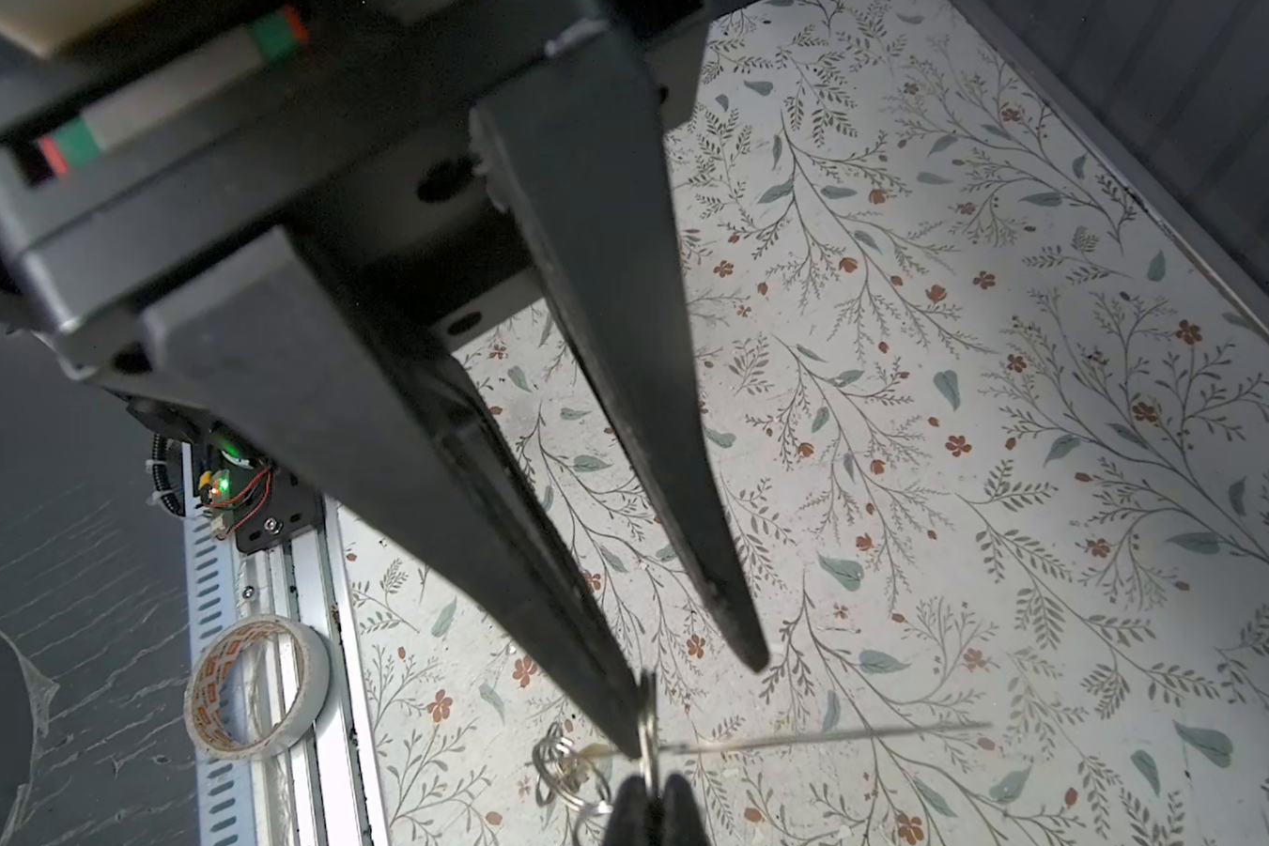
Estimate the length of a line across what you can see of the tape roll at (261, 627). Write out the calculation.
Real span ≈ 9.9 cm
Opposite edges: (194, 666), (318, 713)
Span in pixels = sqrt((318 - 194)^2 + (713 - 666)^2) = 133 px
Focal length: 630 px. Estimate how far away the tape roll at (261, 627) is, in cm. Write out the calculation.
Depth = focal length * real span / span in pixels = 630 * 9.9 / 133 = 46.9 cm
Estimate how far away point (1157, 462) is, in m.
0.442
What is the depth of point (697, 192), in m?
0.590
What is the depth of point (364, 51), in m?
0.068
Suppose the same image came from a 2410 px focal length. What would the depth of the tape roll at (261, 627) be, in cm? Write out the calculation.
Depth = focal length * real span / span in pixels = 2410 * 9.9 / 133 = 179.4 cm
